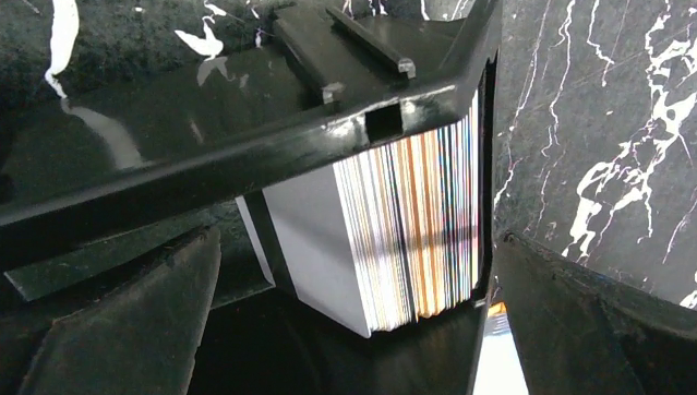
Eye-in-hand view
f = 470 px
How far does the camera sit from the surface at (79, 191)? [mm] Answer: The surface at (79, 191) sits about 75mm away.
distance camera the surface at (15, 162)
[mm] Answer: About 101mm from the camera.
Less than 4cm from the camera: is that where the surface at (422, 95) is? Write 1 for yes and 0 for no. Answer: 0
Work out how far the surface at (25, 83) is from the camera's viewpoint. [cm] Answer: Roughly 13.2cm from the viewpoint.
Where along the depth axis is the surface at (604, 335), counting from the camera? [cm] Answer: Close to 8.4cm.
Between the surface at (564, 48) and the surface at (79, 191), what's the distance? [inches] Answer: About 7.1in.
